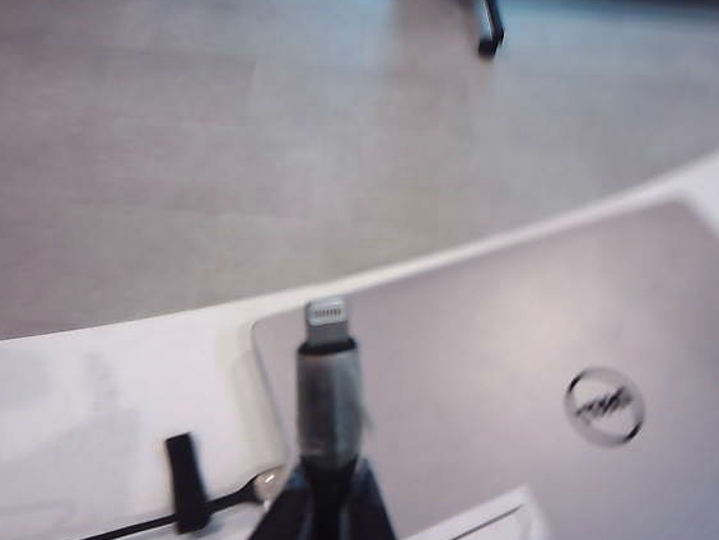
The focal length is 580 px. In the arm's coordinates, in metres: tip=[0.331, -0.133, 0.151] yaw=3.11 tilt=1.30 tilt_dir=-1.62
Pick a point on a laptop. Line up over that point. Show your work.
Laptop: at (594, 366)
Going straight down, the gripper lands at: (332, 481)
Offset right in the image ≈ 0.138 m
Offset up in the image ≈ 0.145 m
Image right, in the arm's axes = (cos(yaw), sin(yaw)) = (cos(3.11), sin(3.11)) = (-1.000, 0.032)
Image up, in the arm's axes = (-sin(yaw), cos(yaw)) = (-0.032, -1.000)
Move = offset right * image right + offset up * image up = 0.138 * (-1.000, 0.032) + 0.145 * (-0.032, -1.000) = (-0.143, -0.141) m
New position = tip + move = (0.331, -0.133) + (-0.143, -0.141) = (0.188, -0.274) m
Distance to move = sqrt((-0.143)^2 + (-0.141)^2) = 0.201 m
Lined up to begin with (within 0.02 m)? 0.201 >= 0.02, so no
